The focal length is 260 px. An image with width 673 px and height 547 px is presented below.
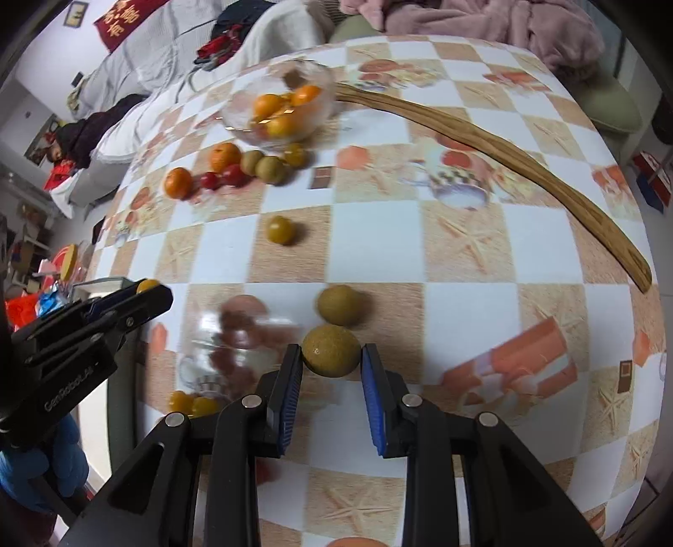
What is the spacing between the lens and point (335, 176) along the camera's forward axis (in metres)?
0.202

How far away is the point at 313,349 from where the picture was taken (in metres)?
0.113

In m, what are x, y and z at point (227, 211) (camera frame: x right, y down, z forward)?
(-0.098, -0.072, 0.226)

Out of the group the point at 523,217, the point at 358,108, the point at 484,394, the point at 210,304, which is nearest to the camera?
the point at 484,394

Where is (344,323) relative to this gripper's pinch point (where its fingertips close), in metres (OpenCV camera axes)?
(0.008, -0.015, 0.026)

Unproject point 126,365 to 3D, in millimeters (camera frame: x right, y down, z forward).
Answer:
(-215, 82, 201)

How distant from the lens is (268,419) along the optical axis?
7.1cm

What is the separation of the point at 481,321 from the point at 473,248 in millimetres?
50

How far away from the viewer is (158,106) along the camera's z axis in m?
0.713

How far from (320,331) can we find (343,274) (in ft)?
0.219

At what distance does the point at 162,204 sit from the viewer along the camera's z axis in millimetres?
272

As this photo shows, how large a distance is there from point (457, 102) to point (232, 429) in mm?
314

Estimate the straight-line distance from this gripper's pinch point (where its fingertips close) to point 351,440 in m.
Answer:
0.062

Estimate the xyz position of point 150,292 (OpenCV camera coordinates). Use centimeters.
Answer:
(-11.2, 0.3, 13.3)

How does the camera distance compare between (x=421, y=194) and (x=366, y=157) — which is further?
(x=366, y=157)

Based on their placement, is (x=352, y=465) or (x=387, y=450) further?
(x=352, y=465)

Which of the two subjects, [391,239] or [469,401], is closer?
[469,401]

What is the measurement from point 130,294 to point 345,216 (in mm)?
168

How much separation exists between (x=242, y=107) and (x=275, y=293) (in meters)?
0.226

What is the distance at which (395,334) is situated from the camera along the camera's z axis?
0.506 ft

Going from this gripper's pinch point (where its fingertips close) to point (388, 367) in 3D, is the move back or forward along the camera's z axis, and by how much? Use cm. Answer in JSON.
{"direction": "forward", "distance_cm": 2.0}

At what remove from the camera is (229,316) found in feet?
0.627

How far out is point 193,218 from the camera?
0.240 m

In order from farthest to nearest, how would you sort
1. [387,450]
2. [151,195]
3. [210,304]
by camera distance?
[151,195] > [210,304] > [387,450]

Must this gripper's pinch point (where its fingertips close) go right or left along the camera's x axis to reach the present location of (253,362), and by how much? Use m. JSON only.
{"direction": "left", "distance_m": 0.056}

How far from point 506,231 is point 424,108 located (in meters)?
0.142

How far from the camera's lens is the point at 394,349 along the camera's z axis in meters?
0.152
